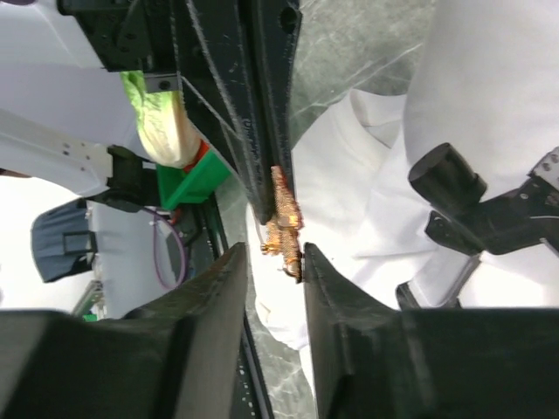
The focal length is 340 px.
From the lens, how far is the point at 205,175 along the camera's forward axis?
1.555 feet

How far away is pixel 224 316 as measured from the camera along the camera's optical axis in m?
0.091

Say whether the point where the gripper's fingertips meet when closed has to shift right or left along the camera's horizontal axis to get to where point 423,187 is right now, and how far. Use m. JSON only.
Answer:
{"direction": "right", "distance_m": 0.092}

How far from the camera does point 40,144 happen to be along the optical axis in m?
0.393

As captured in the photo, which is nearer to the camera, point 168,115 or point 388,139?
point 388,139

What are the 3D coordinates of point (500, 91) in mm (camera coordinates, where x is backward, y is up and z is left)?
(-163, 56, -102)

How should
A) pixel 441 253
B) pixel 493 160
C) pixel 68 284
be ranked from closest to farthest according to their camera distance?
pixel 493 160 → pixel 441 253 → pixel 68 284

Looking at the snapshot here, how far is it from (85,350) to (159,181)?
53.5 cm

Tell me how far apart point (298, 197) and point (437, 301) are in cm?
17.7

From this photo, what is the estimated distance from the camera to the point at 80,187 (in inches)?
17.75

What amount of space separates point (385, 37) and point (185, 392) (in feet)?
1.138

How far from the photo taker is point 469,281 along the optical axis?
24.2 cm

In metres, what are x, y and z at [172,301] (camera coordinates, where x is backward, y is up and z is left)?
(-0.084, -0.023, 0.028)

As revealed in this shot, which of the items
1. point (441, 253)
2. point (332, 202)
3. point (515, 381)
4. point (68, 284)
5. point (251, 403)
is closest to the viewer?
point (515, 381)

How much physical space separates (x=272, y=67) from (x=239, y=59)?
13 mm

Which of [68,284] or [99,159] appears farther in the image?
[68,284]

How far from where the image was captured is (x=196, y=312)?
75 millimetres

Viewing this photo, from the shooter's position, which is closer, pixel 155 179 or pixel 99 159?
pixel 99 159

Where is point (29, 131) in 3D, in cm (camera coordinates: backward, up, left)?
(-38.6, 8.7, 29.3)

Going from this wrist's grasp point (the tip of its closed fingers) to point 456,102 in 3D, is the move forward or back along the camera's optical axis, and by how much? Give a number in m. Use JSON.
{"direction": "forward", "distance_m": 0.032}

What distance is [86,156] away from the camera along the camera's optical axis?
44.7cm

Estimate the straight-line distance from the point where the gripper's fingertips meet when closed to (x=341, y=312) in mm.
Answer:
77

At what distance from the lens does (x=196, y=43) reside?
0.489ft

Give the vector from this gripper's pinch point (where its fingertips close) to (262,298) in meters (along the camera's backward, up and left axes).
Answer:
(-0.231, -0.082, 0.021)

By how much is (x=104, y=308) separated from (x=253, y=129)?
2.930 ft

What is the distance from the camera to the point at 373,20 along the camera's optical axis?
1.106ft

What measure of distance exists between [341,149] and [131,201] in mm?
333
